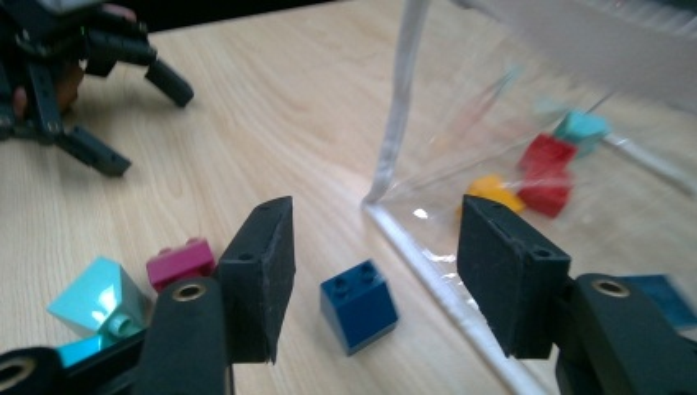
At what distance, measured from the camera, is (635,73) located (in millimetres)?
103

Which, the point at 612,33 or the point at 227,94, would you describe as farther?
the point at 227,94

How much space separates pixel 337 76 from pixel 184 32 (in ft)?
0.676

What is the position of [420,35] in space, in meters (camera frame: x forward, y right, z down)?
(0.160, 0.032, -0.073)

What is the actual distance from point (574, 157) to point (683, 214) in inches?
3.35

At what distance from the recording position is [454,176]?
0.933 feet

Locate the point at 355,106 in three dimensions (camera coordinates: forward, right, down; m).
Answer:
(0.345, 0.008, -0.088)

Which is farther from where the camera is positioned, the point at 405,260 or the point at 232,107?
the point at 232,107

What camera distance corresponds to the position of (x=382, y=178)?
0.229 metres

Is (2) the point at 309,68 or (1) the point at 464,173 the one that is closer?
(1) the point at 464,173

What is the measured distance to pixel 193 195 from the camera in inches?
10.11

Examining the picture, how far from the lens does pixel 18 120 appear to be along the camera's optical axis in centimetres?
22.0

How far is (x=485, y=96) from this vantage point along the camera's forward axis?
0.371m

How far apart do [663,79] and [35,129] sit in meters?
0.312

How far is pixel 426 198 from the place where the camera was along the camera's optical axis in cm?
26.7

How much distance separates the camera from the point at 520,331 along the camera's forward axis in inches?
2.85

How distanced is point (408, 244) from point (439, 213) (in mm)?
42

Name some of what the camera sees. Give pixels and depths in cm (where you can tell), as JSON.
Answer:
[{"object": "dark blue brick", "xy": [359, 302], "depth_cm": 17.9}, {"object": "red brick", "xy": [548, 165], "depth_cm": 27.2}, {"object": "pale teal brick", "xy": [582, 127], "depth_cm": 28.6}, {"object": "orange brick", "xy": [493, 191]}]
